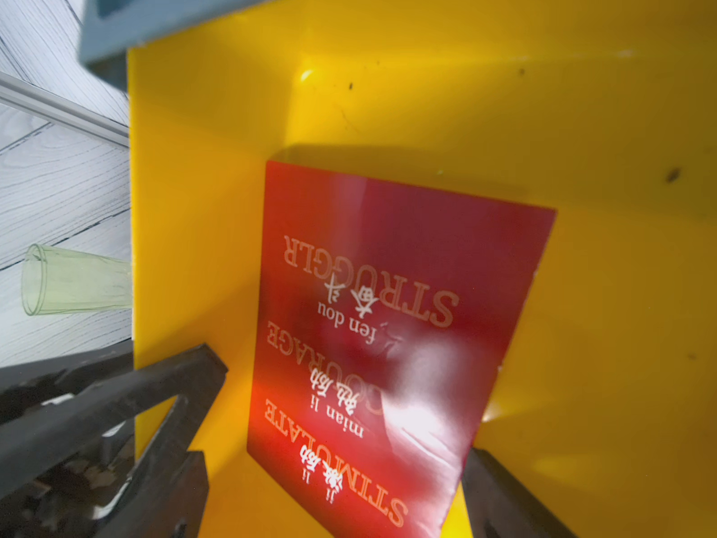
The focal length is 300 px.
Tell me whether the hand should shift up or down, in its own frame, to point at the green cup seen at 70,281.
down

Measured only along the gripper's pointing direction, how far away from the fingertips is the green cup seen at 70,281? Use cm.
26.9

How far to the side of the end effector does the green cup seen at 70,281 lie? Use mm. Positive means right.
-331

